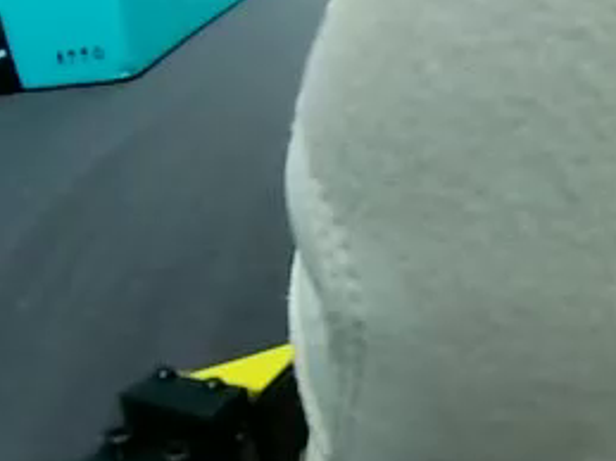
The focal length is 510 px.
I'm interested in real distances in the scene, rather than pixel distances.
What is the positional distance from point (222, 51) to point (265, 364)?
31.8 centimetres

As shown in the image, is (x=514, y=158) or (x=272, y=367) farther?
(x=272, y=367)

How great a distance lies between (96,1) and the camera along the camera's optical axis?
1.012ft

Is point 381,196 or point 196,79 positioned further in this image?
point 196,79

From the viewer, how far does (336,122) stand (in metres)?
0.048

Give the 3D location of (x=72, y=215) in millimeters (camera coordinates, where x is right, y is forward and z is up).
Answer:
(-113, 218, 4)

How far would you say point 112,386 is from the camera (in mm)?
143

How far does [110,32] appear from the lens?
32.1 centimetres

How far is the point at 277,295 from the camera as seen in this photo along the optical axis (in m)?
0.164

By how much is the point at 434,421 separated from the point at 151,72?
1.163 ft

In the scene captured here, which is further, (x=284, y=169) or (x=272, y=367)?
(x=284, y=169)

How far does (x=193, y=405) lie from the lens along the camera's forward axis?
0.253 feet

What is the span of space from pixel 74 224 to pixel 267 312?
0.367 feet

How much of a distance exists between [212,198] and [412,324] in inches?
6.79

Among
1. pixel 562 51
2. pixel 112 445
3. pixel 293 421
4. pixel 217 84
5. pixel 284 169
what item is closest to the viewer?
pixel 562 51

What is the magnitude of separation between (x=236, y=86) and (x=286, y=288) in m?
0.181

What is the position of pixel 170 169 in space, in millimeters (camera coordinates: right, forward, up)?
(-68, 236, 27)

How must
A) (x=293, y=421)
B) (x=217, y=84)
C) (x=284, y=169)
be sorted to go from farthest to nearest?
(x=217, y=84) → (x=284, y=169) → (x=293, y=421)

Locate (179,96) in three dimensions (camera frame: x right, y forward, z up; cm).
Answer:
(-8.6, 30.6, 8.0)

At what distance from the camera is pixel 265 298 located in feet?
0.536

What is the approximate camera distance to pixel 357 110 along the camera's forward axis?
0.152 ft

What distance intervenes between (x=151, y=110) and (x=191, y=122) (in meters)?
0.041

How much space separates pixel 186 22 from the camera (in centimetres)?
40.1
